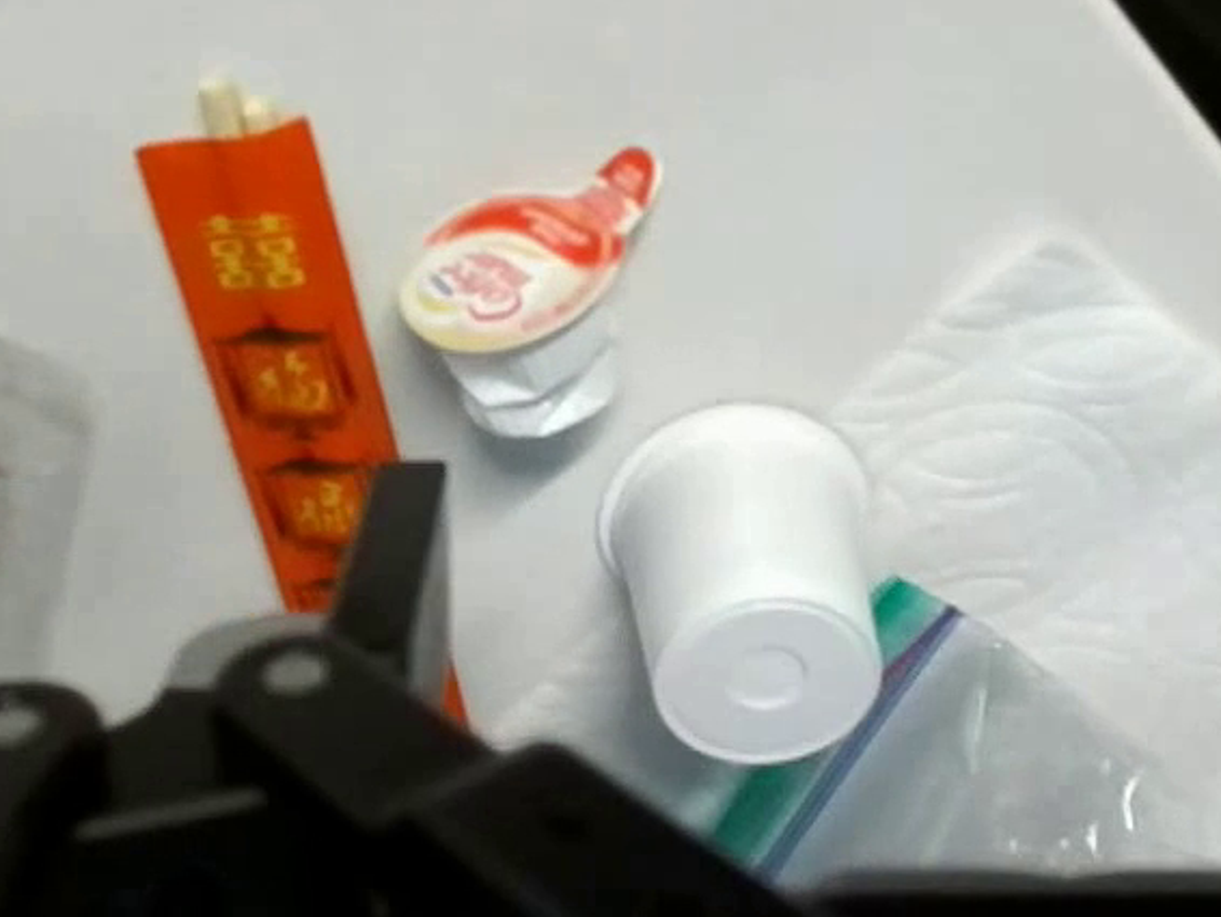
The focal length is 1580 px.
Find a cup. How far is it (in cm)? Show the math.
Location: (738, 490)
Opposite edges: (724, 406), (753, 763)
Size in pixels = sqrt((753 - 724)^2 + (763 - 406)^2) = 358 px
True size: about 6.1 cm
Depth = focal length * true size / size in pixels = 1580 * 6.1 / 358 = 26.9 cm
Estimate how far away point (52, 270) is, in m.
0.257
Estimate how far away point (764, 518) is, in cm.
26.3
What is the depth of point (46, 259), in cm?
25.6
